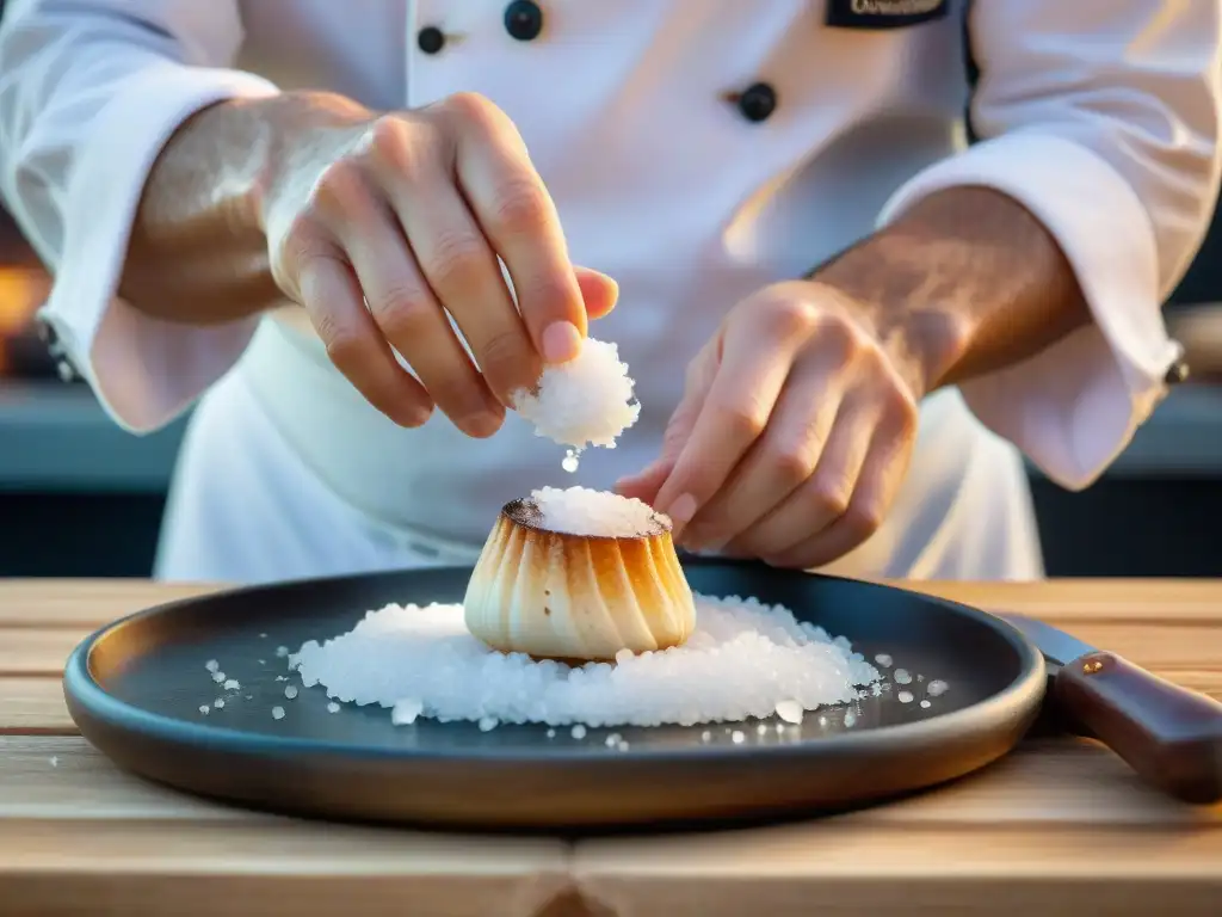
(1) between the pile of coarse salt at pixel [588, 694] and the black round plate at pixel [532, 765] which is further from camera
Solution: The pile of coarse salt.
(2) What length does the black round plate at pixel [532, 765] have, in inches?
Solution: 12.8 inches.
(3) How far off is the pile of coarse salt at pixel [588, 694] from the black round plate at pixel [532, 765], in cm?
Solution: 11.1 centimetres.
